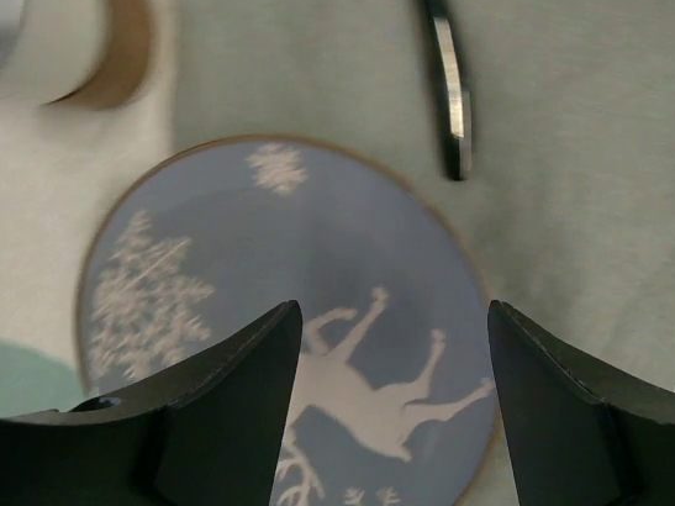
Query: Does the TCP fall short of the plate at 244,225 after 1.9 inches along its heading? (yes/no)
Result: Yes.
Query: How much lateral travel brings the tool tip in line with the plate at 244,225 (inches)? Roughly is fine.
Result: 3 inches to the left.
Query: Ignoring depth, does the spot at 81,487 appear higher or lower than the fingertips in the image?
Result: Lower.
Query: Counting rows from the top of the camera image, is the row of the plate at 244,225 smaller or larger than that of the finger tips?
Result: Smaller.
